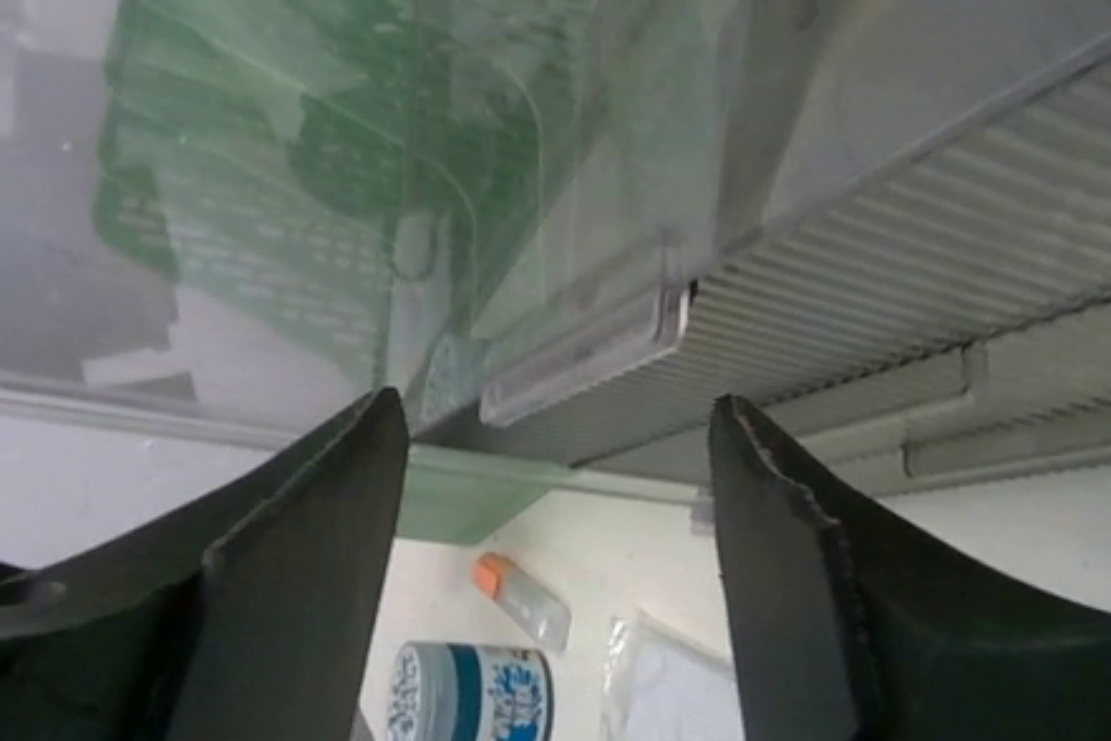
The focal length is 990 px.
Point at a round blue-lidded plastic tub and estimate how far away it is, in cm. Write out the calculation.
Position in the image: (472, 706)
Opposite edges: (389, 708), (552, 708)
Span in the image = 552 − 389 = 163 px
Actual span ≈ 8.5 cm
Depth = focal length × actual span ÷ span in the image = 990 × 8.5 ÷ 163 = 51.6 cm
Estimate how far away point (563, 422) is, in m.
0.221
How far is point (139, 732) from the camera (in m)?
0.068
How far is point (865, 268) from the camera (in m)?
0.131
